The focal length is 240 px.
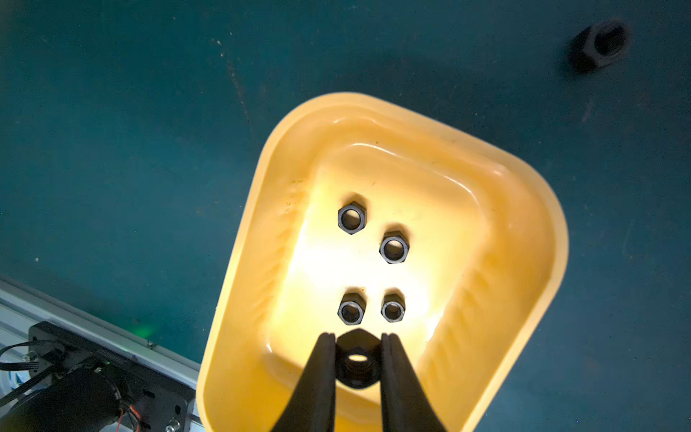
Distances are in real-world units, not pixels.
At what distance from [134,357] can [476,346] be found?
1.069ft

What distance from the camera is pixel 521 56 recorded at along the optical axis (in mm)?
166

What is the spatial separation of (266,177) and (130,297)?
23.4 cm

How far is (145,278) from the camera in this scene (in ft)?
0.80

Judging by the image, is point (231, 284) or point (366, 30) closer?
point (231, 284)

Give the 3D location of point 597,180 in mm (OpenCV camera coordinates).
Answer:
(175, -21, 169)

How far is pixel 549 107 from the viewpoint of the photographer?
6.61 inches

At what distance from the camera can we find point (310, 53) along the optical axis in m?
0.19

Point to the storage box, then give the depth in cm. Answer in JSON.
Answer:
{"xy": [254, 231], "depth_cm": 15.0}

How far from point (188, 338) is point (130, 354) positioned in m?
0.07

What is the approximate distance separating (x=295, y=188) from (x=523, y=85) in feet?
0.57

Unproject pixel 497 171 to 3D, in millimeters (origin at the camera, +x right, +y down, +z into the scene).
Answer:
(80, -21, 129)

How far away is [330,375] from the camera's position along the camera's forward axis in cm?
7.2

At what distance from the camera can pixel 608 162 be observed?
167mm

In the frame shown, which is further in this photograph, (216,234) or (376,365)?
(216,234)

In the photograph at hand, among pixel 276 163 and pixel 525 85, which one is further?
pixel 525 85

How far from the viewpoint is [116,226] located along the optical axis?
9.43 inches

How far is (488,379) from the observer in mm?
132
